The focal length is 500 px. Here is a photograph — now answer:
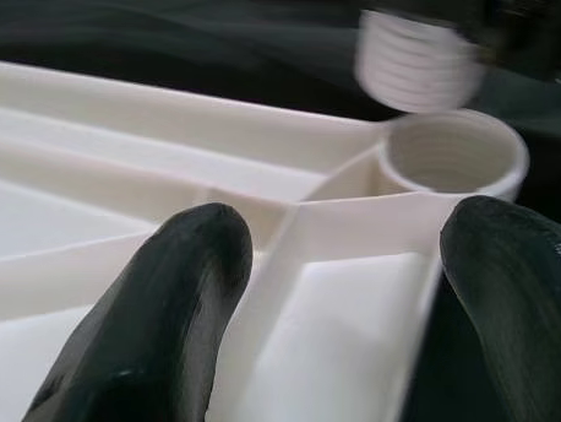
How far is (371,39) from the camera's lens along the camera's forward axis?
163mm

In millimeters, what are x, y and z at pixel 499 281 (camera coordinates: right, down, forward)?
(33, 11, 75)

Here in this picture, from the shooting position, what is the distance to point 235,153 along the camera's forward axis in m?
0.221

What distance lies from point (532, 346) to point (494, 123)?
14.1cm

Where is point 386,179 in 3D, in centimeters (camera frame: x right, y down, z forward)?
(4.0, -1.2, 18.5)

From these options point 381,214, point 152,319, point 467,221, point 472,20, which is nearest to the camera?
point 152,319

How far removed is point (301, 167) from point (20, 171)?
0.419 feet

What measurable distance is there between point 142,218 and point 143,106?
0.057 metres

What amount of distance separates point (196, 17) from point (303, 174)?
177 mm

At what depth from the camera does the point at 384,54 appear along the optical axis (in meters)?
0.161

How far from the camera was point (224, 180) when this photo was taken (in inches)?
8.03

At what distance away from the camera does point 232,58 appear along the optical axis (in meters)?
0.282

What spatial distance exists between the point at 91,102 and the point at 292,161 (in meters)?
0.103

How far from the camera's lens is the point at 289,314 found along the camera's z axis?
16.2 cm

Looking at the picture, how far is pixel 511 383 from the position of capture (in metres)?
0.072

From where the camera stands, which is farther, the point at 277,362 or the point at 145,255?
the point at 277,362

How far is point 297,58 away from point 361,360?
183mm

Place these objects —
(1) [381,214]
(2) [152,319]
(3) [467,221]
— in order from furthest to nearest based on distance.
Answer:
1. (1) [381,214]
2. (3) [467,221]
3. (2) [152,319]

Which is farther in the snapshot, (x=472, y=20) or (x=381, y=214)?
(x=381, y=214)

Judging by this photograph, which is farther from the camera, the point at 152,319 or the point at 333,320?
the point at 333,320

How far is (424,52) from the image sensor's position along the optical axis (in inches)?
5.88

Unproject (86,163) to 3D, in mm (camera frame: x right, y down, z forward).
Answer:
(-82, -20, 215)

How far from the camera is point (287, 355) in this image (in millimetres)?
150
